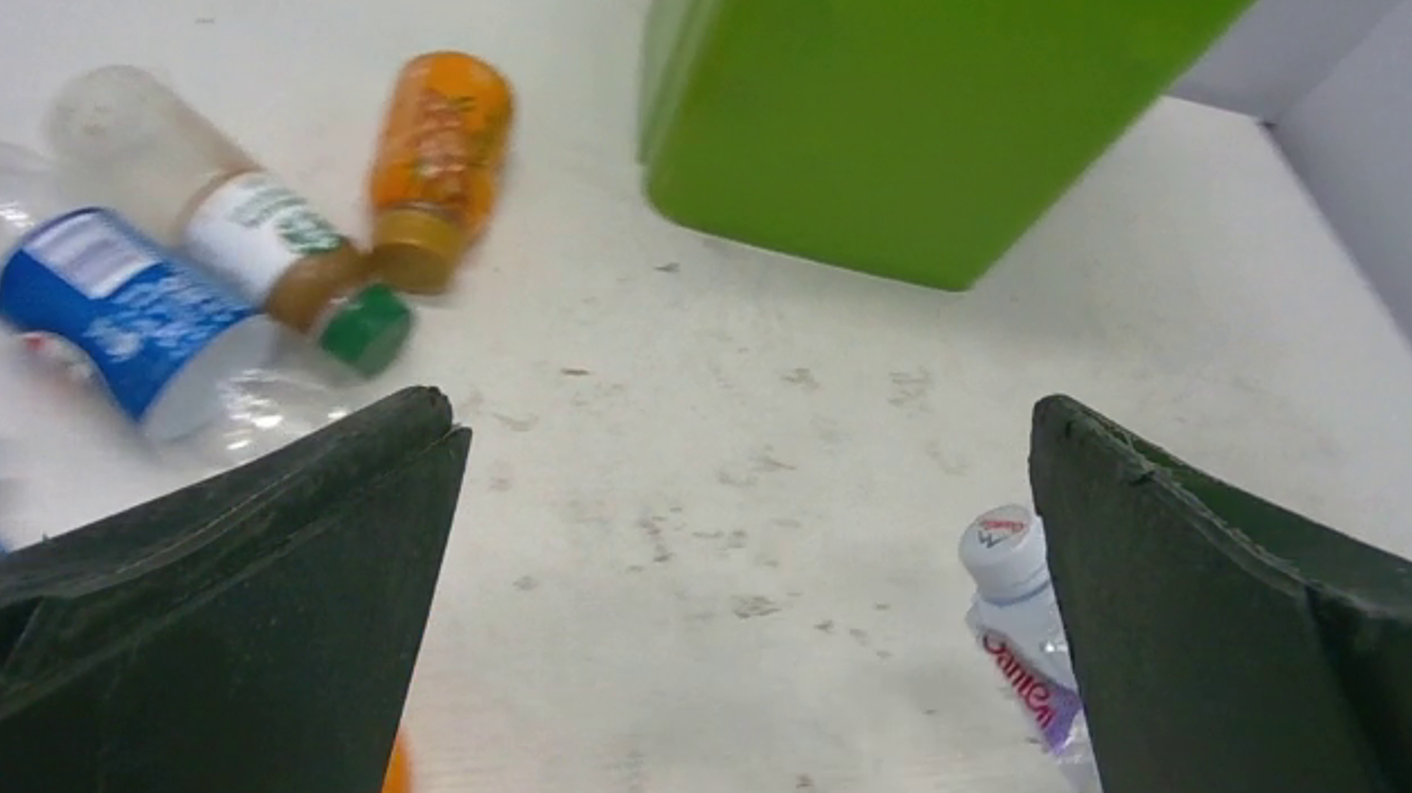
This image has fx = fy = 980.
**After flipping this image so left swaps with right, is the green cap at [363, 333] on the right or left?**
right

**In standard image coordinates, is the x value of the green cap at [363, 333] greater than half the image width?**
no

